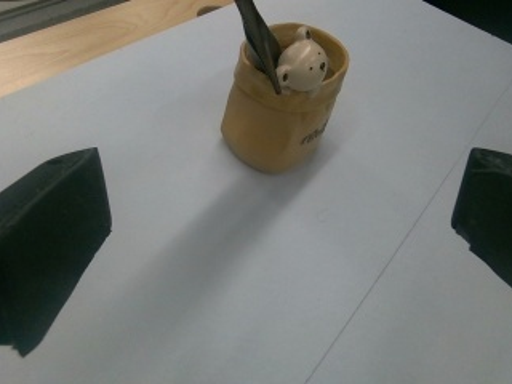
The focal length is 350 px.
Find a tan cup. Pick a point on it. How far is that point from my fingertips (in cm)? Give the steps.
Where the fingertips would meet: pixel (274, 177), depth: about 10.8 cm
Tan cup: pixel (274, 124), depth: about 22.7 cm
Forward = object depth - fingertip depth = 22.7 - 10.8 = 11.9 cm
Right of the fingertips: about 0.5 cm
Down from the fingertips: about -4.0 cm
Total distance = sqrt(forward^2 + right^2 + down^2) = sqrt(11.9^2 + 0.5^2 + (-4.0)^2) = 12.6 cm
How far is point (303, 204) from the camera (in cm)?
25.4
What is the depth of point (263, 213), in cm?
24.4
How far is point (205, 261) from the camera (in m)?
0.22
